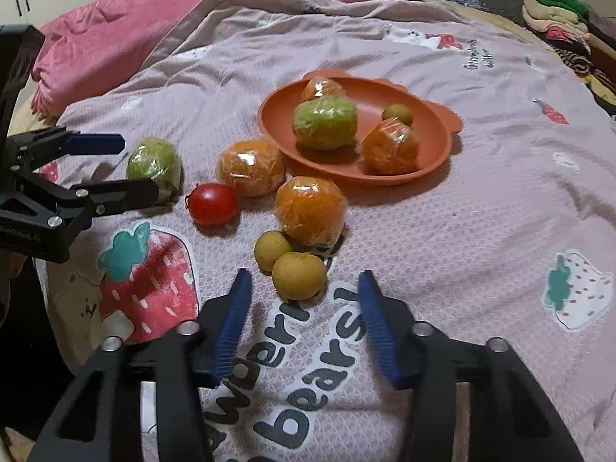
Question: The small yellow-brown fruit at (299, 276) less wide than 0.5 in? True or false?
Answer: False.

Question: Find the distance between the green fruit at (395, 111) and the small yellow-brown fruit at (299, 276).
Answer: About 6.2 in.

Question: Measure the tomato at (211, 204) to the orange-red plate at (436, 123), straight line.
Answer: About 7.1 in.

